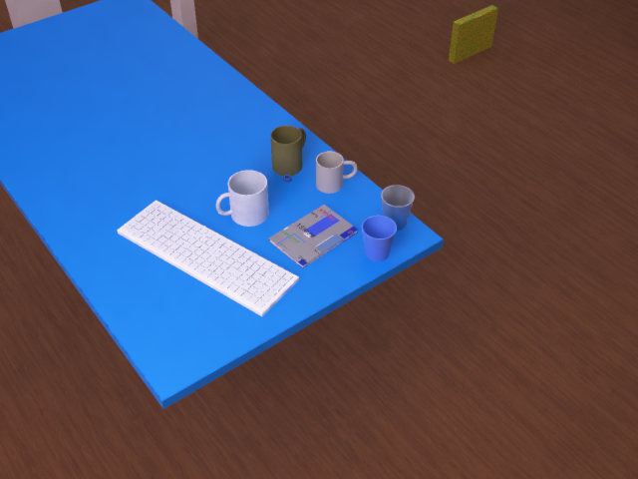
Along the camera's viewing axis, the keyboard at x=209, y=257 is 1.83 m out.
Comparing the spot at pixel x=320, y=112 and the cup at x=397, y=204, the more distant object is the spot at pixel x=320, y=112.
The depth of the book at x=313, y=236 is 1.89 m.
